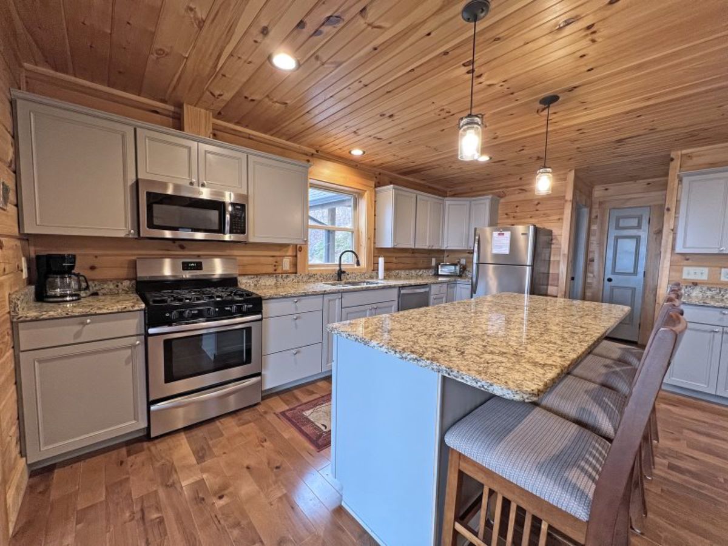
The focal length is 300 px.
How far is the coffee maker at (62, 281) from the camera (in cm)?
183.7
